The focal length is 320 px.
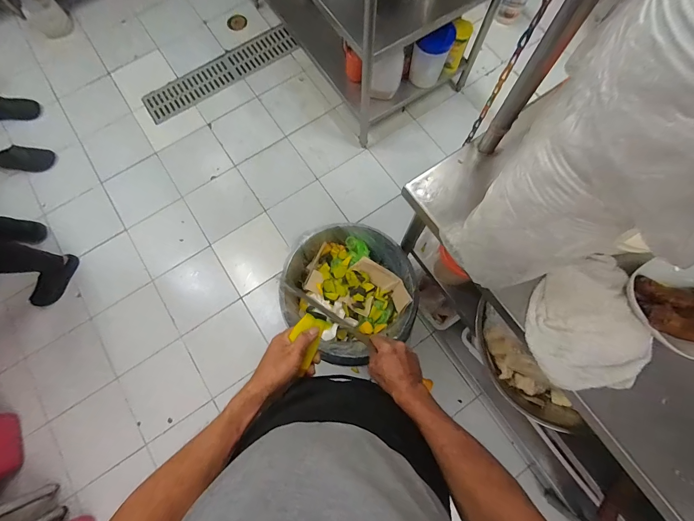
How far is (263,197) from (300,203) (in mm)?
179

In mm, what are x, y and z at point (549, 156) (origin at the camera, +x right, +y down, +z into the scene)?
(196, -101, 307)

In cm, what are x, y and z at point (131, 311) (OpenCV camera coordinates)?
(-93.4, 22.0, 137.4)

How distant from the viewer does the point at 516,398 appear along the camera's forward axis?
2.474 feet

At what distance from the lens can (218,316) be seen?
1377mm

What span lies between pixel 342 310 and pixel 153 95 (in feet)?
5.254

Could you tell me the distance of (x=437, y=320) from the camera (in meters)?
1.110

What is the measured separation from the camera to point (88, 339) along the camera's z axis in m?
1.349

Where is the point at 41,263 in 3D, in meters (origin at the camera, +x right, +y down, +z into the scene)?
(-1.341, 0.012, 1.393)

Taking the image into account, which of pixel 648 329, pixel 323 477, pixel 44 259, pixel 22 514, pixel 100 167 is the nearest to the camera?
pixel 323 477

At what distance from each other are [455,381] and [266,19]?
2038mm

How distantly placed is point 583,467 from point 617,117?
921 millimetres

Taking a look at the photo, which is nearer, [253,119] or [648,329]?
[648,329]

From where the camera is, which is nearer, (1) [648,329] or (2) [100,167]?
(1) [648,329]

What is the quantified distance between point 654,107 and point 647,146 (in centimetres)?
2.6

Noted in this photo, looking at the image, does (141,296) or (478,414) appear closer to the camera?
(478,414)

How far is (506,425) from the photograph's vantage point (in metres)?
1.168

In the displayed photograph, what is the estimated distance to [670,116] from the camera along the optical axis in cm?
20.0

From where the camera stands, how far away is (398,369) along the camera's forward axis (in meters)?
0.540

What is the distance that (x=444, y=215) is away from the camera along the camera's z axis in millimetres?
567

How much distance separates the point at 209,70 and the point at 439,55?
120.2 centimetres

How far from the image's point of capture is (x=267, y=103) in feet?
5.497

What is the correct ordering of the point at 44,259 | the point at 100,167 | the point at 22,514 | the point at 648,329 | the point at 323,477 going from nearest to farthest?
the point at 323,477 < the point at 648,329 < the point at 22,514 < the point at 44,259 < the point at 100,167
